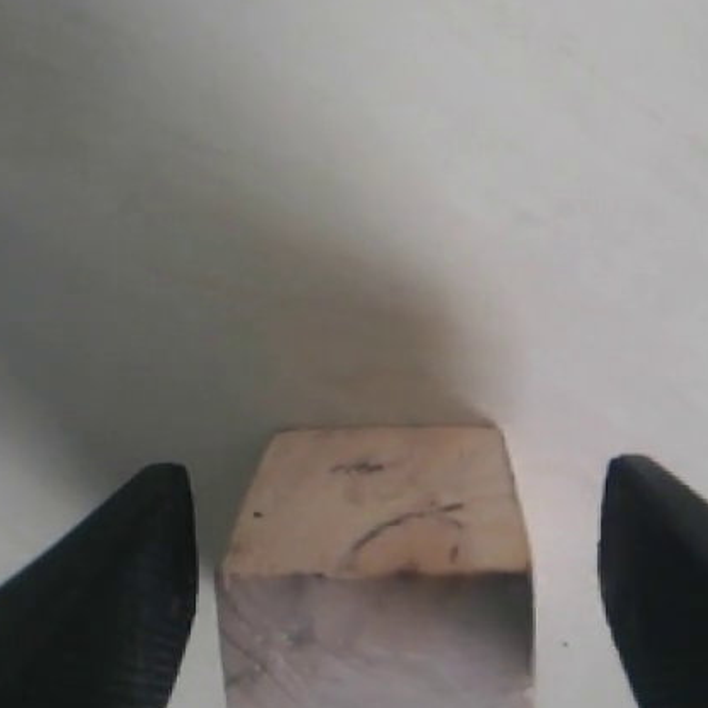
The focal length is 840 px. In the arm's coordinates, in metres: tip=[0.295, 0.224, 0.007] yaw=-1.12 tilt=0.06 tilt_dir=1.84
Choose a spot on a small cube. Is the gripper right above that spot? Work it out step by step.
Small cube: at (376, 552)
Where the gripper would land: (397, 525)
Error right in the image ≈ -0.003 m
Error up in the image ≈ 0.005 m, ignoring height (the point only appears below the landing spot because of the viewpoint)
Image right, in the arm's axes = (cos(yaw), sin(yaw)) = (cos(-1.12), sin(-1.12)) = (0.436, -0.900)
Image up, in the arm's axes = (-sin(yaw), cos(yaw)) = (0.900, 0.436)
Move = error right × image right + error up × image up = -0.003 × (0.436, -0.900) + 0.005 × (0.900, 0.436) = (0.003, 0.005) m
Goal = tip + move = (0.295, 0.224) + (0.003, 0.005) = (0.298, 0.229) m
Distance to move = √(0.003² + 0.005²) = 0.006 m
Lined up (within 0.02 m)? 0.006 < 0.02, so yes
